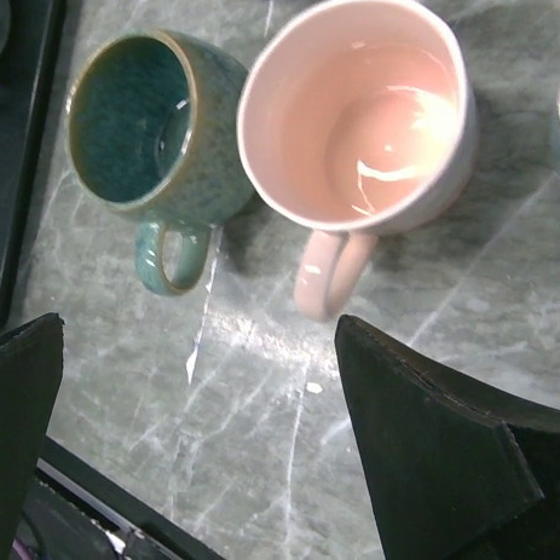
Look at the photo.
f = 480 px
A pointer held at the upright pink mug located at (358, 107) should indicate the upright green mug located at (146, 119). Which way in the image does it aim horizontally, left or right?

left

Is this statement false or true: the upright green mug located at (146, 119) is not to the left of the upright pink mug located at (358, 107)?

false

